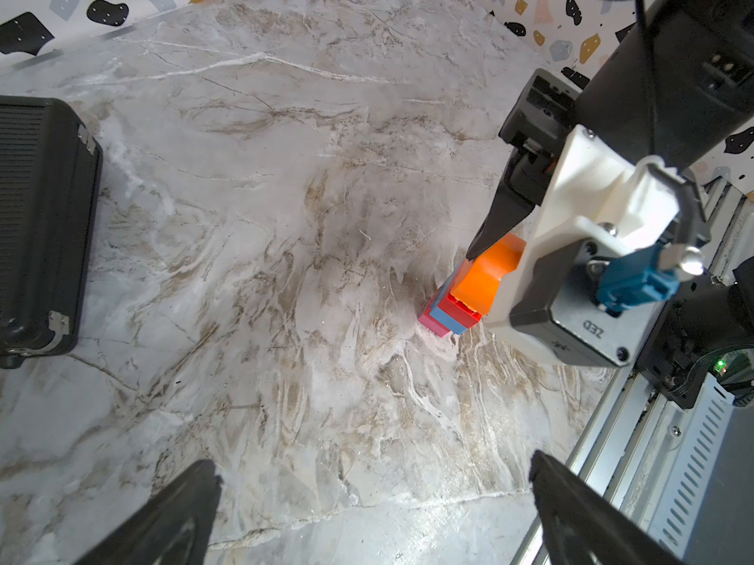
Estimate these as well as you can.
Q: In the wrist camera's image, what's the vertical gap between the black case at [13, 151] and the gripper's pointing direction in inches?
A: Up by 3 inches.
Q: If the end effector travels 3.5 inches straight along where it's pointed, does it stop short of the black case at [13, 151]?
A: Yep.
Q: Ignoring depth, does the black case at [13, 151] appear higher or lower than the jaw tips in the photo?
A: Higher.
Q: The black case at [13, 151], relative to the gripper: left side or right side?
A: Left.
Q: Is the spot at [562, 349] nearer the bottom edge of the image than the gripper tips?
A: Nope.
